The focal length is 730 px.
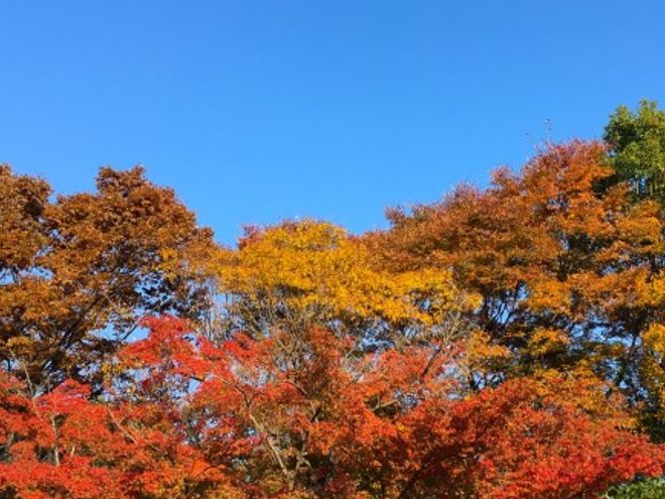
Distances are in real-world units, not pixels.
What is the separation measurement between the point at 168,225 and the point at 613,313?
1092cm

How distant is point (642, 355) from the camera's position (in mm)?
16440

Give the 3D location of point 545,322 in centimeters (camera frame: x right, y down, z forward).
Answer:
(520, 177, 1743)

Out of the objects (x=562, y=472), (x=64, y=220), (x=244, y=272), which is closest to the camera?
(x=562, y=472)

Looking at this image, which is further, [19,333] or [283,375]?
[19,333]

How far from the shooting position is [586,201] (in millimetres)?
17425

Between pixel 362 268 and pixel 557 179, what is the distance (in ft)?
20.0

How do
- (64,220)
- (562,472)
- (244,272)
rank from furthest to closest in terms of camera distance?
(64,220) → (244,272) → (562,472)

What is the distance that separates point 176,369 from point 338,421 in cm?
282

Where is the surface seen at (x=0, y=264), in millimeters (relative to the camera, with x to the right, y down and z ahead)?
(-7219, 319, 16451)

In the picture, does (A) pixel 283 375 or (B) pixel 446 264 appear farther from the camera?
(B) pixel 446 264

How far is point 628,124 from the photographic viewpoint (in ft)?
61.7

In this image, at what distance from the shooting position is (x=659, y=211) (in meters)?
17.3

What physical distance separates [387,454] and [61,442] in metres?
5.55

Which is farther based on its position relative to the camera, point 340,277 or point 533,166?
point 533,166

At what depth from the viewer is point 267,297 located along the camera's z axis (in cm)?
1493

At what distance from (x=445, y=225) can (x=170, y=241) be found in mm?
6644

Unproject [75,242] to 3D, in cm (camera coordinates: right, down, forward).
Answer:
(-592, -17, 1726)

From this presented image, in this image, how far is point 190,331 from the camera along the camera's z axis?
44.9 ft

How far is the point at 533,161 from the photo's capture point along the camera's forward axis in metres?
18.4

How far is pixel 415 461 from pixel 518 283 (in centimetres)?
995

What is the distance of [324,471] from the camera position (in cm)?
900

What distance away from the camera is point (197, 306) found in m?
16.9
